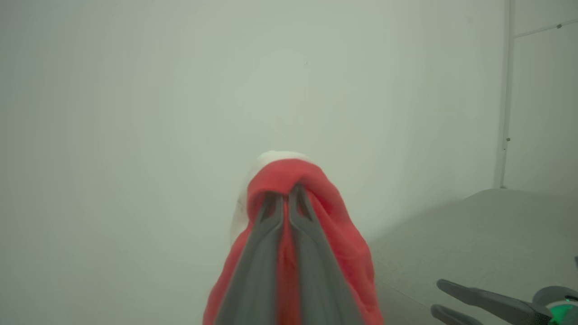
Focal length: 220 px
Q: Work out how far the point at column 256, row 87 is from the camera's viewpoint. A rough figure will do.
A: Depth: 56 centimetres.
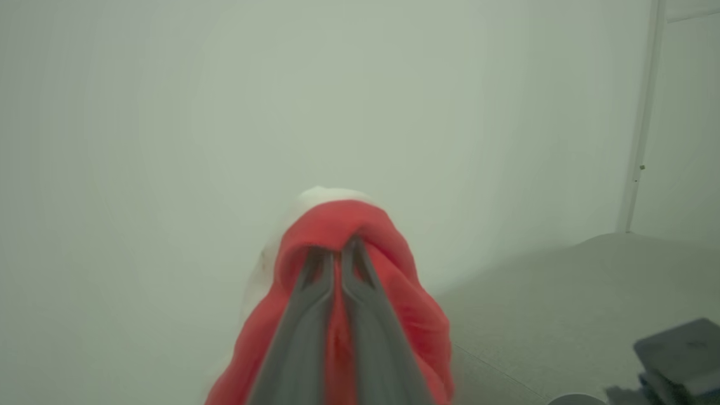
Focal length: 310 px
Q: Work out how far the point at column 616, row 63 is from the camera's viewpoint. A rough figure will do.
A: Depth: 108 centimetres.
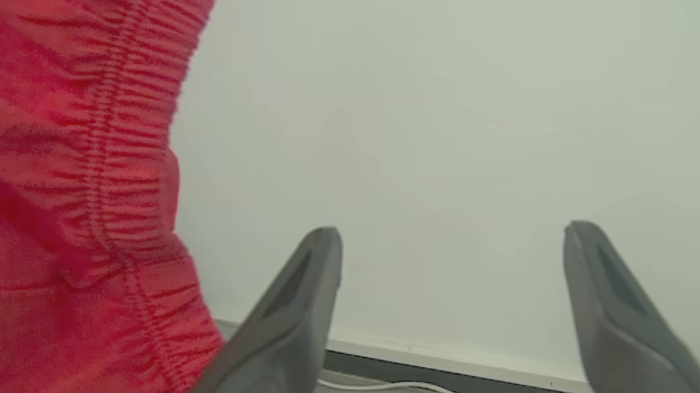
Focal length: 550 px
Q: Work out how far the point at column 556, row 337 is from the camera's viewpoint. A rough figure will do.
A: Depth: 68 centimetres.
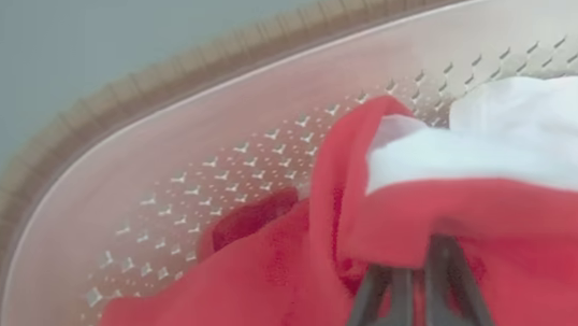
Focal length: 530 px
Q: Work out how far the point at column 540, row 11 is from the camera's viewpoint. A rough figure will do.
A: Depth: 18 centimetres.
